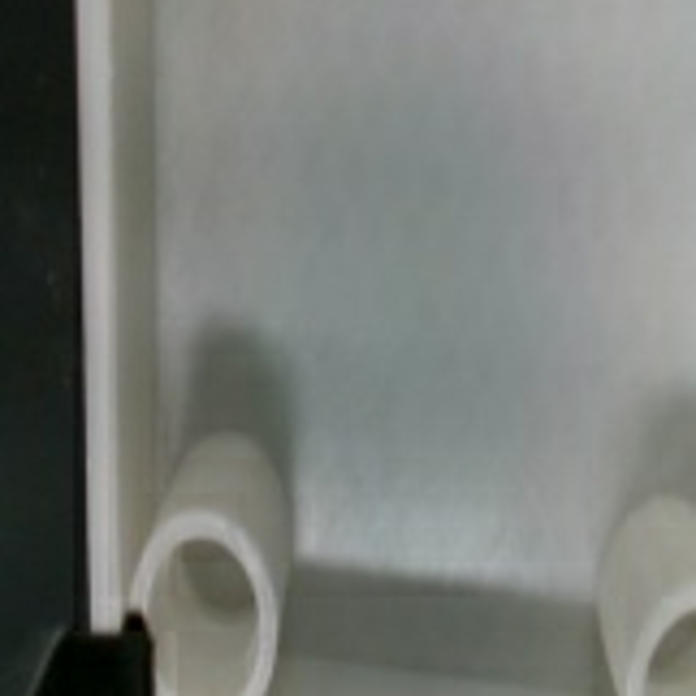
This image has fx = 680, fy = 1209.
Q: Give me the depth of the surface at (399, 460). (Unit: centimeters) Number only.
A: 17.2
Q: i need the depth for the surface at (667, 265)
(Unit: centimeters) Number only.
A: 16.0
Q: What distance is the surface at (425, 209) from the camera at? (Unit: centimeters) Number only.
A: 16.1
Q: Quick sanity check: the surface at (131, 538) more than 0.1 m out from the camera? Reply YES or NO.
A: YES
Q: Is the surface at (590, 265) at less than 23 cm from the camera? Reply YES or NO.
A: YES
